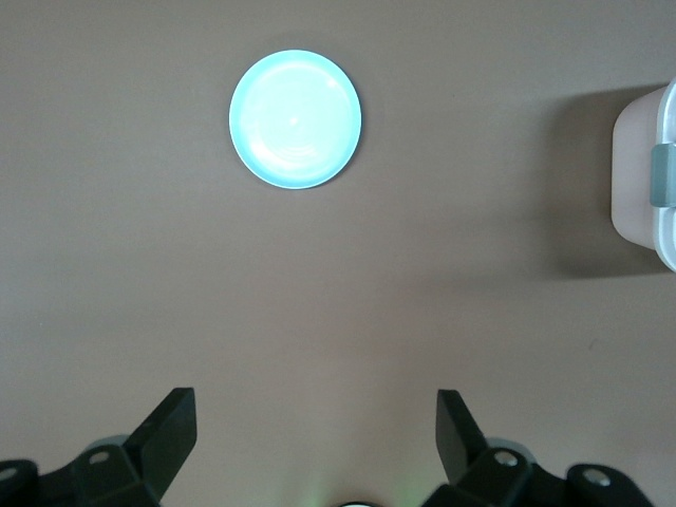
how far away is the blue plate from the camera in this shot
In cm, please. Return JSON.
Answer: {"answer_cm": 57.5}
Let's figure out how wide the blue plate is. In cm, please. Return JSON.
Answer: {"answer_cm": 18.5}
